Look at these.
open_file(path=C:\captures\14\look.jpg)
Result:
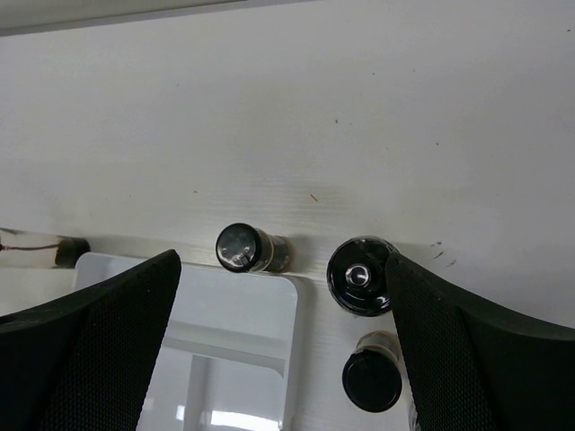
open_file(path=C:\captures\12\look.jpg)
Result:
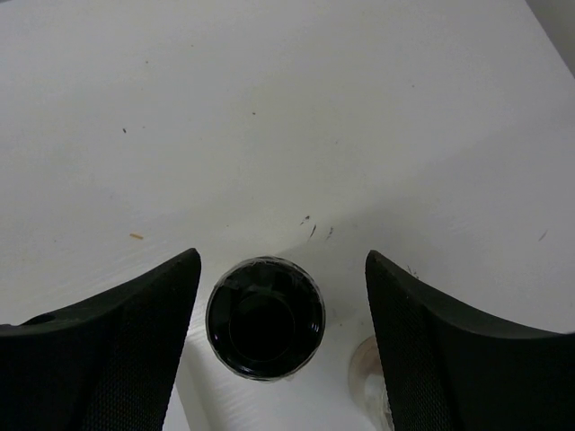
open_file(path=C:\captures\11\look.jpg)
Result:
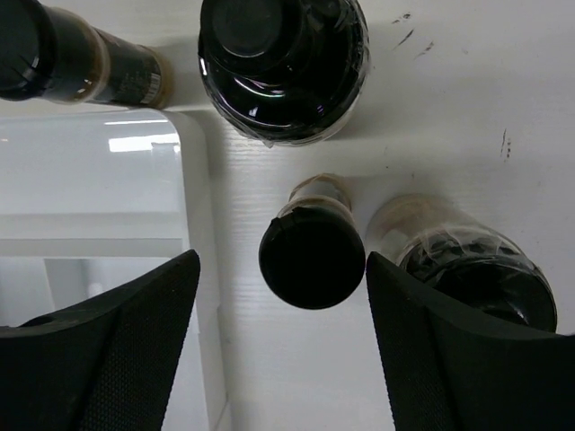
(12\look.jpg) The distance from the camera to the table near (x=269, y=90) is 31.3 cm.
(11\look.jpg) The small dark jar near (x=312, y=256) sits 12.8 cm from the camera.
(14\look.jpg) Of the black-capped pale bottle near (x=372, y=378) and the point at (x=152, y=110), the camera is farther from the point at (x=152, y=110).
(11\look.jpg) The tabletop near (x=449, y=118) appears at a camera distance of 21.3 cm.
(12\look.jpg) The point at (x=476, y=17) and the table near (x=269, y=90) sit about 22.3 cm from each other.
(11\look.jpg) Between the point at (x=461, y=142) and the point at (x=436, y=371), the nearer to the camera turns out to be the point at (x=436, y=371).
